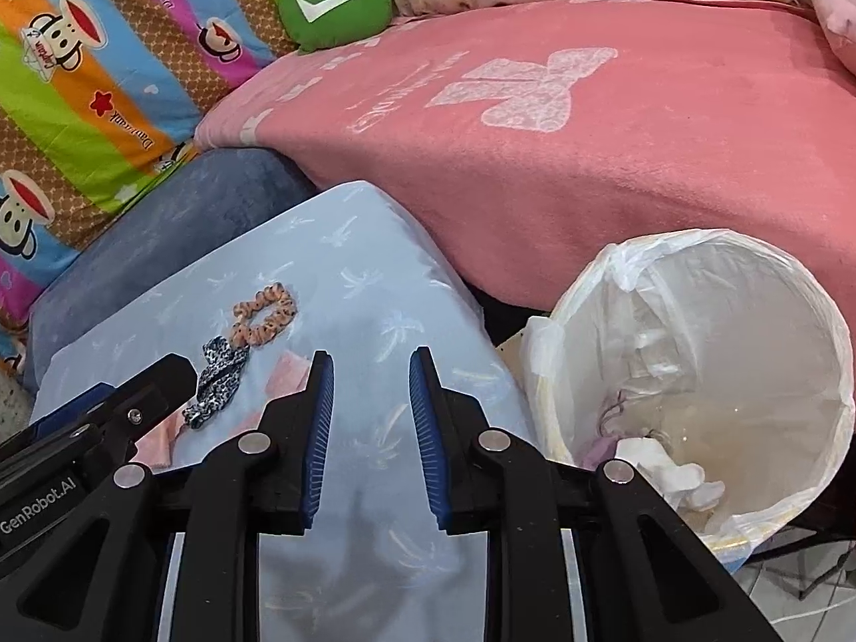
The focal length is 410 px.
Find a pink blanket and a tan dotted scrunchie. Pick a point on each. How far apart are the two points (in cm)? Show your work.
Pink blanket: at (538, 135), depth ≈ 38.8 cm
Tan dotted scrunchie: at (275, 294), depth ≈ 41.1 cm
Gap in the image plane ≈ 31.6 cm
Depth gap = 41.1 − 38.8 = 2.3 cm
Total distance = √(gap in the image plane² + depth gap²) = √(31.6² + 2.3²) = 31.7 cm
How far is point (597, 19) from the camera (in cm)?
58.0
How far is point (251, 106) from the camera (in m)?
0.946
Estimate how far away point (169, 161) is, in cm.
104.1
